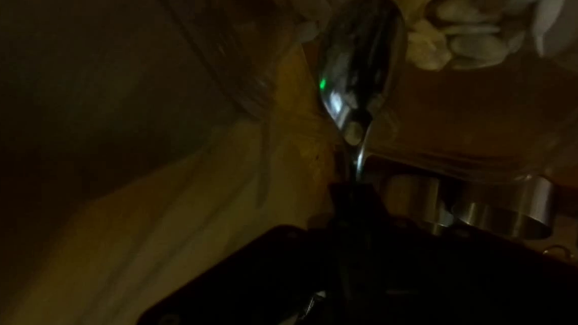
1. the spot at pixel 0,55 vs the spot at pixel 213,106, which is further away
The spot at pixel 213,106.
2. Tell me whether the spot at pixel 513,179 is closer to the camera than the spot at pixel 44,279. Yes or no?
No.
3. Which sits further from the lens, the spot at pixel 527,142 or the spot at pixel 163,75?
The spot at pixel 527,142.
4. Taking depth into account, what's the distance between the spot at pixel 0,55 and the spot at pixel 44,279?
Approx. 7.3 cm.
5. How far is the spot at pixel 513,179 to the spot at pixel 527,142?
Approx. 4.4 cm.
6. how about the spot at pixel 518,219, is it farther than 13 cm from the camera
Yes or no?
Yes.
